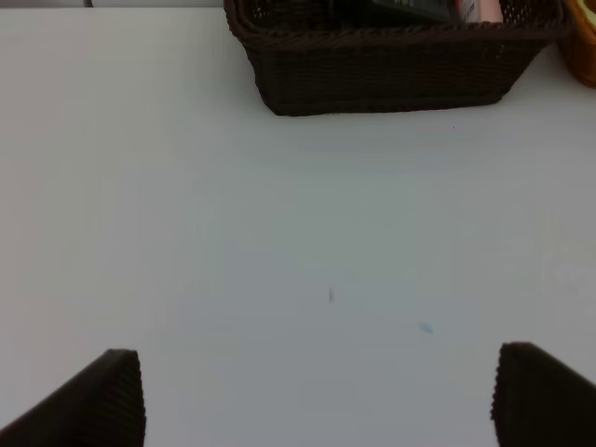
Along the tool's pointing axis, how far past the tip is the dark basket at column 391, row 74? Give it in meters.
It's 0.411 m.
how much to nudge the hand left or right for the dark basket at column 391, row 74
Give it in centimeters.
Probably 7.7 cm to the right.
